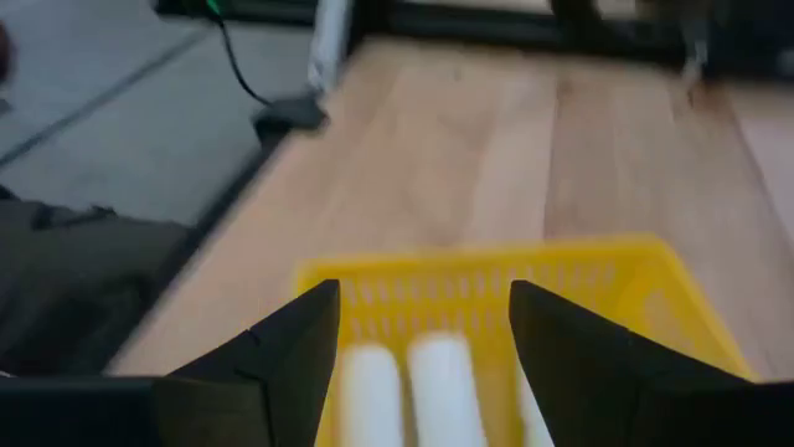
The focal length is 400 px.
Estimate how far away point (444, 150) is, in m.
0.30
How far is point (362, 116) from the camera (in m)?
0.34
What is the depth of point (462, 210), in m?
0.26
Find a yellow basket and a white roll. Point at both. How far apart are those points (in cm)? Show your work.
Yellow basket: at (412, 296), depth ~ 17.9 cm
White roll: at (439, 359), depth ~ 16.8 cm
Gap in the image plane ~ 2.7 cm
Depth gap = 17.9 - 16.8 = 1.1 cm
Distance = sqrt(gap in the image plane**2 + depth gap**2) = sqrt(2.7**2 + 1.1**2) = 2.9 cm
